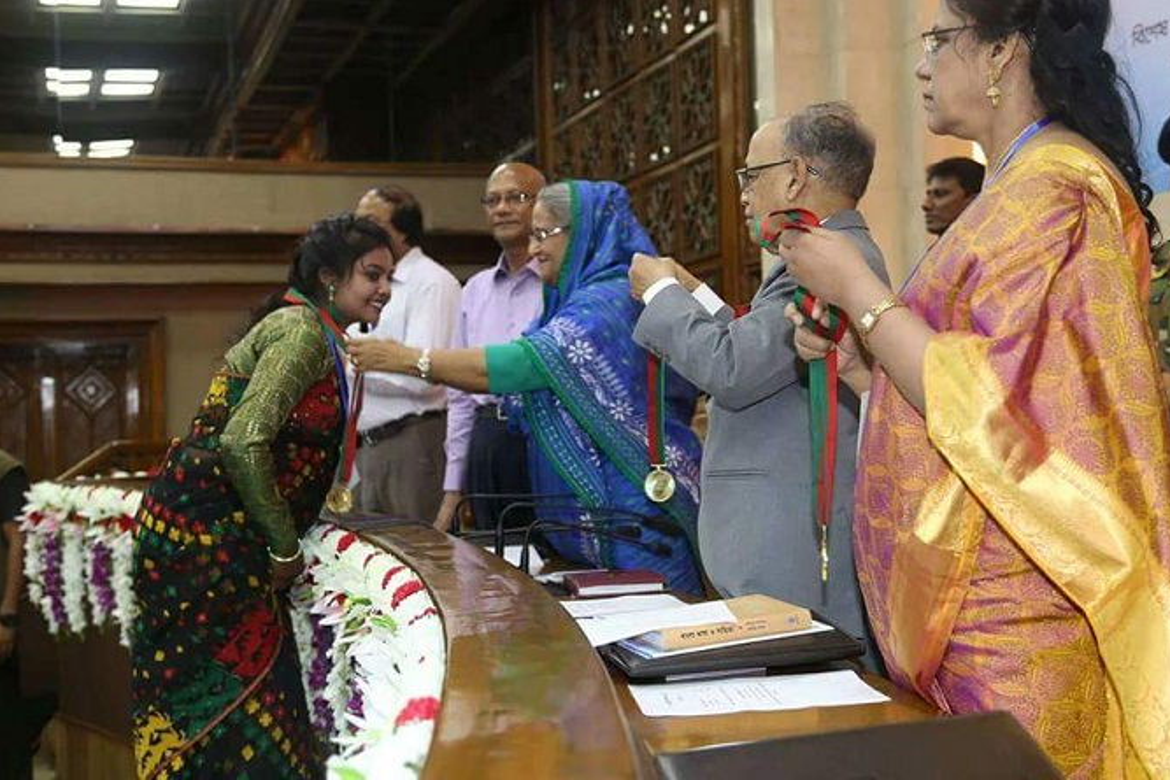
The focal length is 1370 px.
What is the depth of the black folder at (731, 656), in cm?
147.1
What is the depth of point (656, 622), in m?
1.611
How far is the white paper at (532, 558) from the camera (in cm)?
284.6
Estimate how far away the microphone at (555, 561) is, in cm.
268.8
